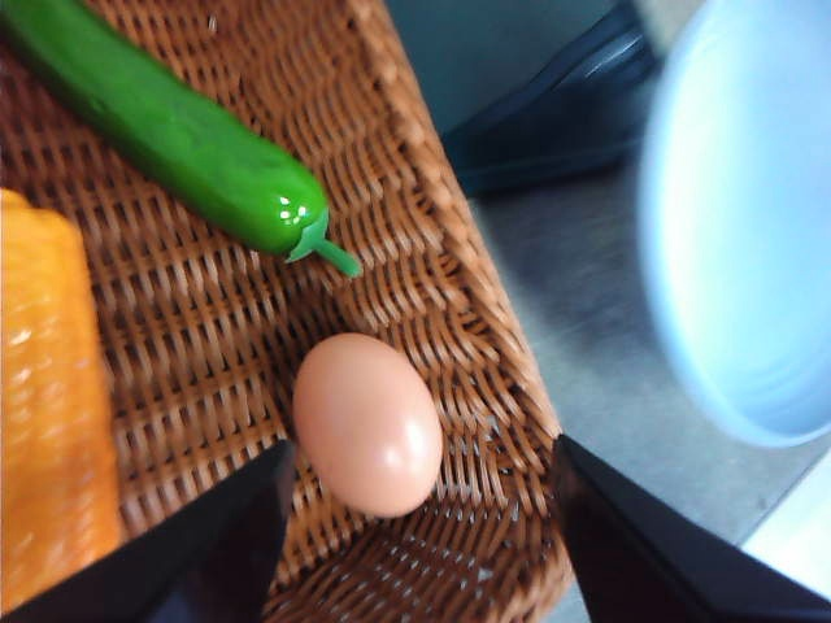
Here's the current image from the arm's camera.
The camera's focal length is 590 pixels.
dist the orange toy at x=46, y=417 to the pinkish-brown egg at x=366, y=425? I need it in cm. I'd say 8.1 cm.
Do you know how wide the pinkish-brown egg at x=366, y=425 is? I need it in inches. I'd estimate 1.7 in.
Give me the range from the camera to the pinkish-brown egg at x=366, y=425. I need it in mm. Looks like 176 mm.
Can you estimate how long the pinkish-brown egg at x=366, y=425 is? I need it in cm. My estimate is 6.0 cm.
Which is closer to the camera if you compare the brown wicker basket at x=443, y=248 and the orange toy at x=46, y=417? The orange toy is the nearer one.
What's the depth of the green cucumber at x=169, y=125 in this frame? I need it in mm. 176 mm.
